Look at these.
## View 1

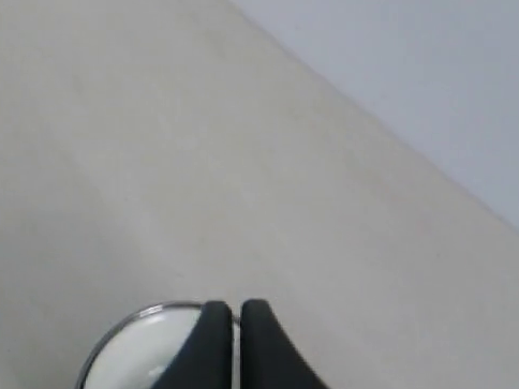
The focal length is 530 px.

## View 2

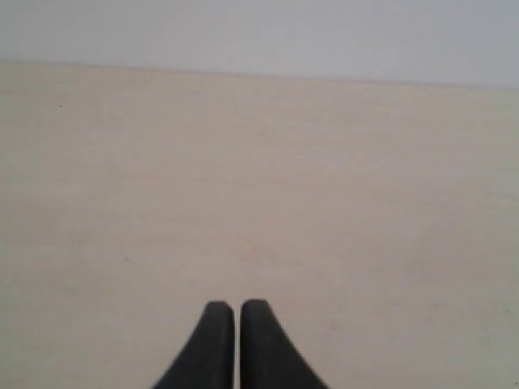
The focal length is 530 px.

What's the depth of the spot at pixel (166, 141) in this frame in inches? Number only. 20.6
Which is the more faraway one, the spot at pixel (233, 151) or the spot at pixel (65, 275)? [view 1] spot at pixel (233, 151)
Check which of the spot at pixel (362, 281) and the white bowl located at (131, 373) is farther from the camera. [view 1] spot at pixel (362, 281)
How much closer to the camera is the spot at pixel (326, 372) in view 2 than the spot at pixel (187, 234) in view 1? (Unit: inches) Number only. 8.0
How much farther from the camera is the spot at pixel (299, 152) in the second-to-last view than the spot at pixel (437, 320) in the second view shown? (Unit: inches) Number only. 11.4
